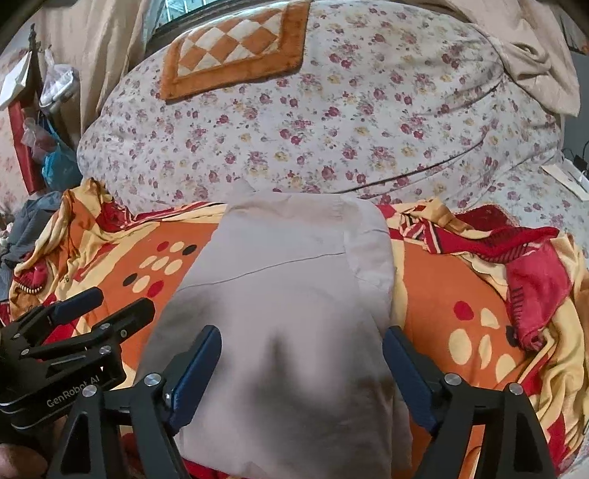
Which is the far one, the spot at <321, 386> or the spot at <293, 173>?
Answer:
spot at <293, 173>
Which is the far one, the spot at <191, 205> or the spot at <139, 318>?
Answer:
spot at <191, 205>
Which is the far one, the spot at <330, 298> or the spot at <146, 267>?
Answer:
spot at <146, 267>
Depth of the spot at <359, 69> from the viewer, in centimeters?
Answer:
42.7
The spot at <146, 267> to the spot at <330, 298>, how far, in centimeters?
Answer:
34.4
Estimate the real-world distance between the spot at <293, 173> and the spot at <359, 69>. Answer in centimeters.
Answer:
28.7
Estimate the distance that separates the spot at <321, 386> and the spot at <139, 318>. Answer in centimeters.
Answer:
12.7
